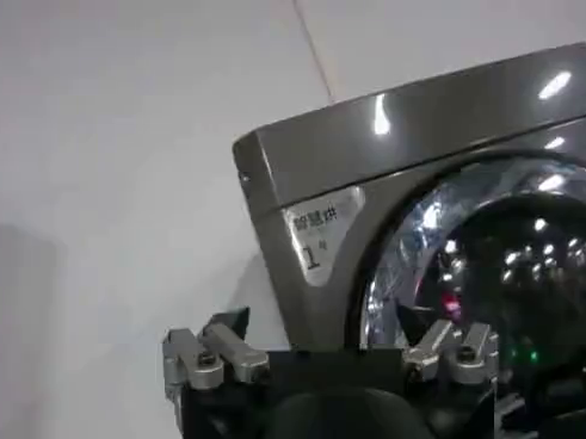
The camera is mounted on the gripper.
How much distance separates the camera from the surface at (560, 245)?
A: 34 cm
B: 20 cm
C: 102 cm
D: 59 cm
D
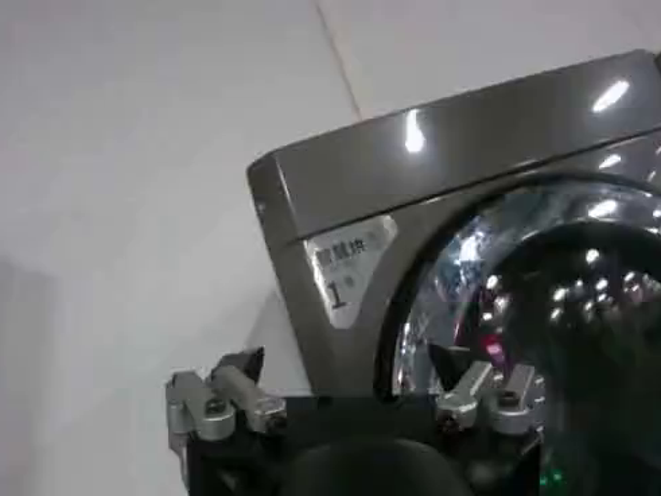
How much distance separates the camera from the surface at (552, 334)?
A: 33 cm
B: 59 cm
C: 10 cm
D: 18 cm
B
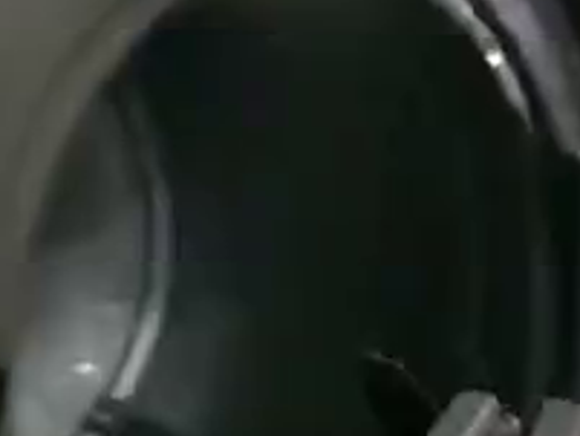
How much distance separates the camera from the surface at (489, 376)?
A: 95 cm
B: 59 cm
B
